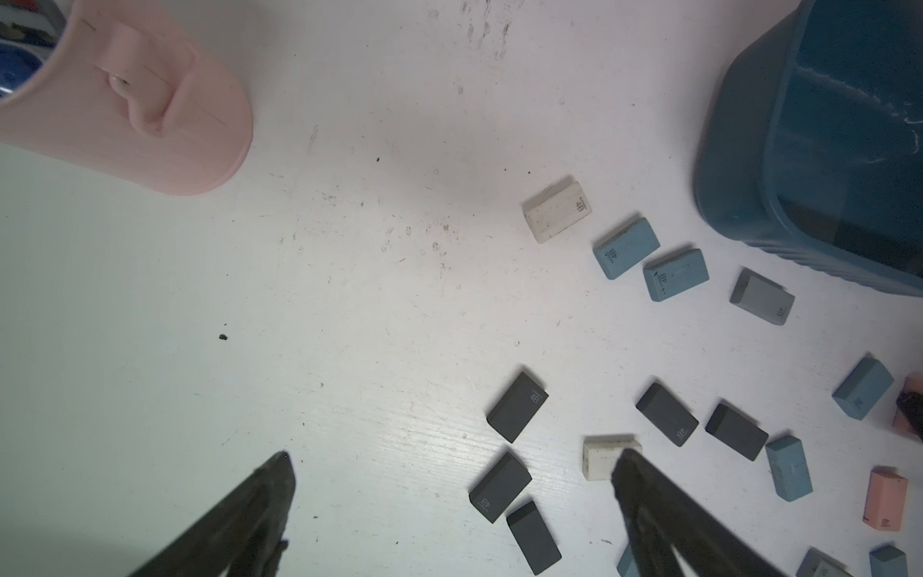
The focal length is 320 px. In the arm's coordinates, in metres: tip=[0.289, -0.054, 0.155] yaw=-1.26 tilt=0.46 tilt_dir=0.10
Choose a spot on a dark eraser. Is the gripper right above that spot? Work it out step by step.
Dark eraser: pixel (514, 411)
Spot straight below the gripper: (436, 353)
Offset right in the image ~ 0.057 m
Offset up in the image ~ -0.040 m
Image right, in the arm's axes = (cos(yaw), sin(yaw)) = (cos(-1.26), sin(-1.26)) = (0.306, -0.952)
Image up, in the arm's axes = (-sin(yaw), cos(yaw)) = (0.952, 0.306)
Move = offset right * image right + offset up * image up = 0.057 * (0.306, -0.952) + (-0.040) * (0.952, 0.306) = (-0.021, -0.067) m
Target = tip + move = (0.289, -0.054) + (-0.021, -0.067) = (0.268, -0.121) m
Distance to move = sqrt((-0.021)**2 + (-0.067)**2) = 0.070 m
Lined up (within 0.02 m)? 0.070 >= 0.02, so no
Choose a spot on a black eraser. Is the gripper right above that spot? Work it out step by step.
Black eraser: pixel (658, 405)
Spot straight below the gripper: (436, 353)
Offset right in the image ~ 0.172 m
Offset up in the image ~ -0.042 m
Image right, in the arm's axes = (cos(yaw), sin(yaw)) = (cos(-1.26), sin(-1.26)) = (0.306, -0.952)
Image up, in the arm's axes = (-sin(yaw), cos(yaw)) = (0.952, 0.306)
Move = offset right * image right + offset up * image up = 0.172 * (0.306, -0.952) + (-0.042) * (0.952, 0.306) = (0.013, -0.177) m
Target = tip + move = (0.289, -0.054) + (0.013, -0.177) = (0.302, -0.231) m
Distance to move = sqrt(0.013**2 + (-0.177)**2) = 0.177 m
Lined up (within 0.02 m)? 0.177 >= 0.02, so no
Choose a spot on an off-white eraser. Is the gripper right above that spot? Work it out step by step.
Off-white eraser: pixel (562, 209)
Spot straight below the gripper: (436, 353)
Offset right in the image ~ 0.092 m
Offset up in the image ~ 0.099 m
Image right, in the arm's axes = (cos(yaw), sin(yaw)) = (cos(-1.26), sin(-1.26)) = (0.306, -0.952)
Image up, in the arm's axes = (-sin(yaw), cos(yaw)) = (0.952, 0.306)
Move = offset right * image right + offset up * image up = 0.092 * (0.306, -0.952) + 0.099 * (0.952, 0.306) = (0.122, -0.057) m
Target = tip + move = (0.289, -0.054) + (0.122, -0.057) = (0.411, -0.111) m
Distance to move = sqrt(0.122**2 + (-0.057)**2) = 0.135 m
Lined up (within 0.02 m)? 0.135 >= 0.02, so no
